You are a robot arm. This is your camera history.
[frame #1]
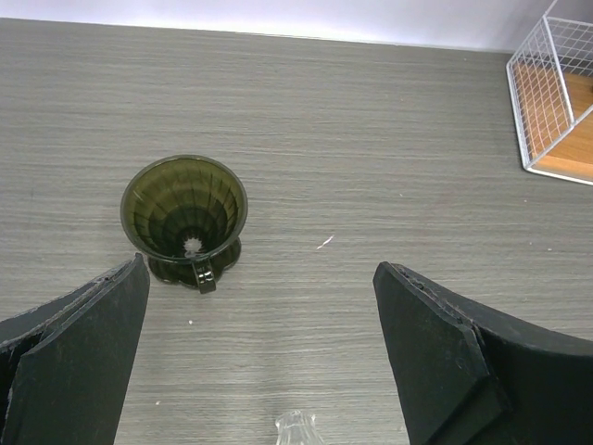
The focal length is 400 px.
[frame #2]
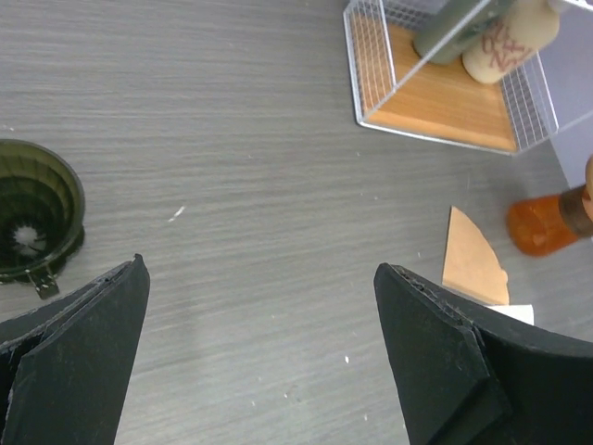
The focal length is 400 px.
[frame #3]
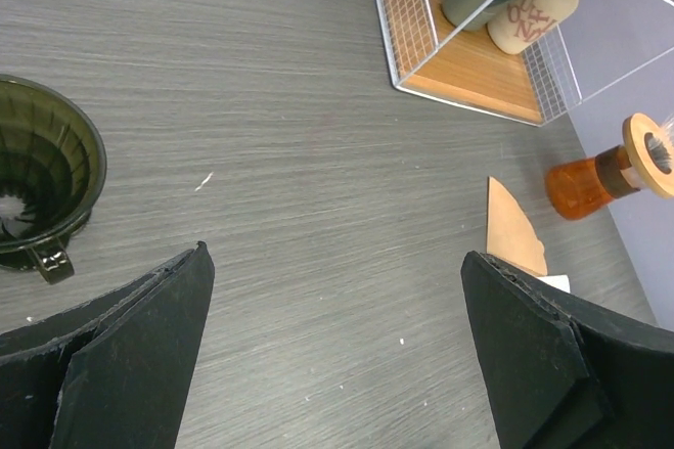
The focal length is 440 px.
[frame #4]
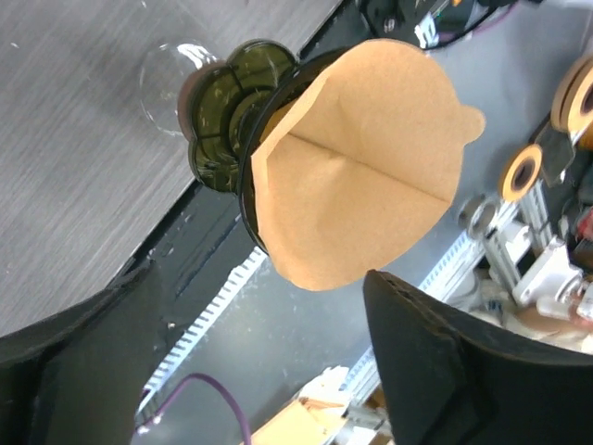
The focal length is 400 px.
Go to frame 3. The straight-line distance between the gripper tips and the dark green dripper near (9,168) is 10.5 inches.
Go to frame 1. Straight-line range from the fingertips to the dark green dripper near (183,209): 10.1 inches.
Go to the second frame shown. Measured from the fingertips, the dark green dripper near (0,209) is 11.6 inches away.
